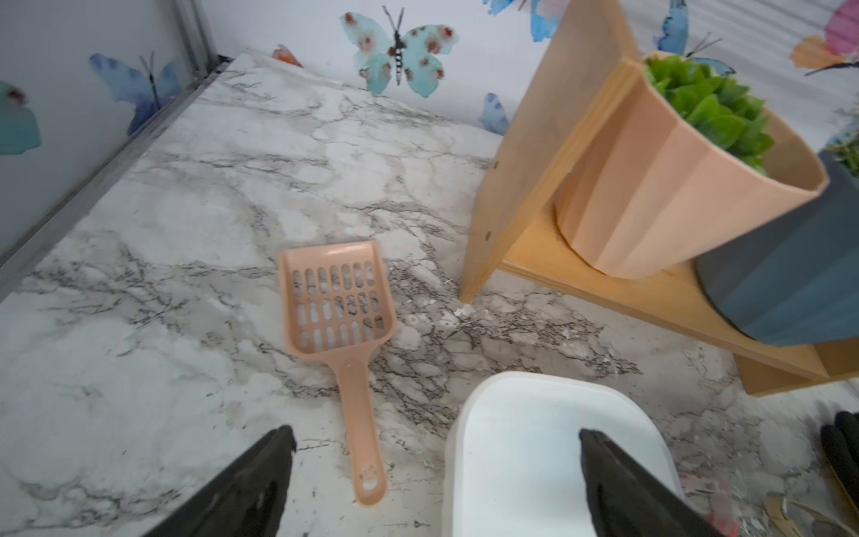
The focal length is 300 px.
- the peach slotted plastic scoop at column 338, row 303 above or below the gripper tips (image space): above
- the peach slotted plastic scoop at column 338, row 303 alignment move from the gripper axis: 9 cm left, then 6 cm down
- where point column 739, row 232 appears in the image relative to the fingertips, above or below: above
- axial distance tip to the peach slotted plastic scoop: 17 cm
